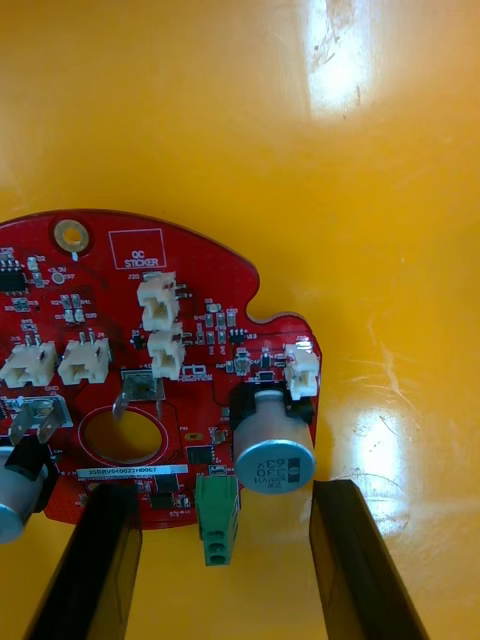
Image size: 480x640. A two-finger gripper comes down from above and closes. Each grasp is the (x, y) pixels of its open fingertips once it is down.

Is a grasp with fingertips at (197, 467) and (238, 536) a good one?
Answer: Yes

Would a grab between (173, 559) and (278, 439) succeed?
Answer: No

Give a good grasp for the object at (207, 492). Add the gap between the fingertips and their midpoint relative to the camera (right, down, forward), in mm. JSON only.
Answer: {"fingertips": [[151, 505], [275, 508]], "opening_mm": 32, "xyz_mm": [-4, 50, 100]}

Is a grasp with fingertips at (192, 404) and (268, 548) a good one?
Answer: No

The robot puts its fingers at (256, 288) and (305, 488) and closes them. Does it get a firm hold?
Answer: Yes

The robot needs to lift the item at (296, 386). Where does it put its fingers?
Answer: [[178, 401], [357, 407]]

